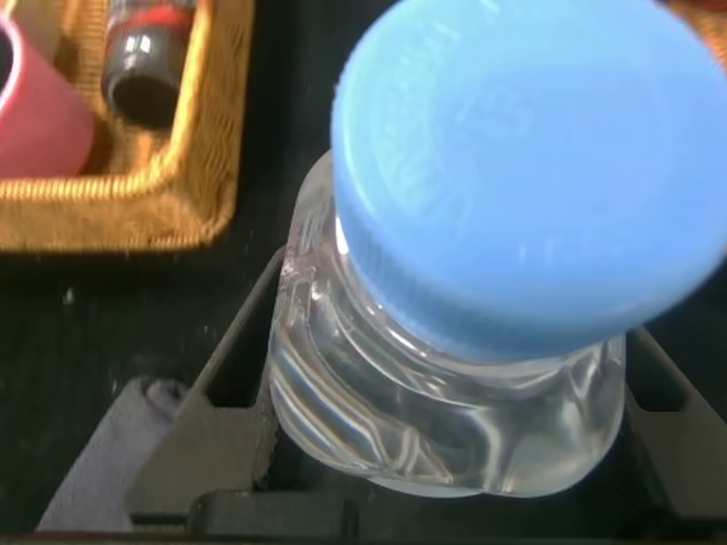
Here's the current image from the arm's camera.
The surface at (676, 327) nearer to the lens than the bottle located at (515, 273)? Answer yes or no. No
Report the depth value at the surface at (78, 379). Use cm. Roughly 25 centimeters
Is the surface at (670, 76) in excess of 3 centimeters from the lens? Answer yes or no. Yes
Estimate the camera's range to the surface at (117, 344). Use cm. Roughly 26 centimeters
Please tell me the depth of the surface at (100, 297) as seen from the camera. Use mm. Roughly 265 millimeters
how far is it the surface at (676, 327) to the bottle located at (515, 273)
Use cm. Roughly 23 centimeters
